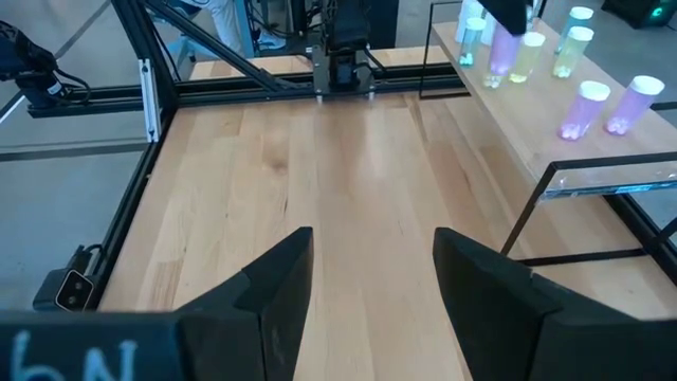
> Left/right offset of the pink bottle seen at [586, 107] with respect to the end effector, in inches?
right 9.9 inches
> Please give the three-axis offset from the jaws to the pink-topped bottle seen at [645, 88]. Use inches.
right 12.1 inches / up 1.2 inches / forward 10.4 inches
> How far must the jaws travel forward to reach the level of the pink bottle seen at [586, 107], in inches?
10.4 inches
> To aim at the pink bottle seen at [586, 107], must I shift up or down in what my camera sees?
up
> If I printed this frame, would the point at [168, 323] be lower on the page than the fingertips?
yes
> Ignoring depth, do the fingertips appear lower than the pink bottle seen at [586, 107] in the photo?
yes
